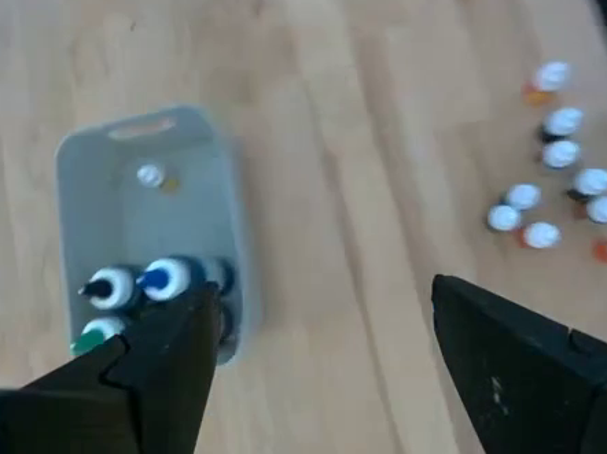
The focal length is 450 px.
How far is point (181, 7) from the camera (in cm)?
43.1
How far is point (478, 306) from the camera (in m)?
0.086
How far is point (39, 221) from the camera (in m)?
0.449
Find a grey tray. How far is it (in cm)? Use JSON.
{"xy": [131, 222], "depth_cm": 42.0}
